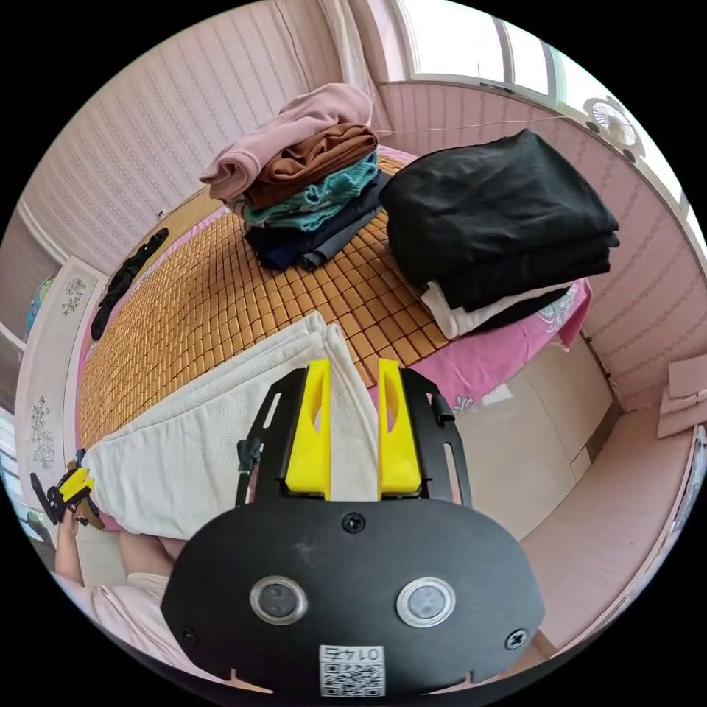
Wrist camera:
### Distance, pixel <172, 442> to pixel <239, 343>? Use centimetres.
29.7

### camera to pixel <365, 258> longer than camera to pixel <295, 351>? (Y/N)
Y

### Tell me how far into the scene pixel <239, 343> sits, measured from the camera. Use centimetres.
43.5

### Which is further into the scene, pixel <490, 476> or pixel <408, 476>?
pixel <490, 476>

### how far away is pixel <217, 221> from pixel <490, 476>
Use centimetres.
183.6

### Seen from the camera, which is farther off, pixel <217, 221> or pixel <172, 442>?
pixel <217, 221>

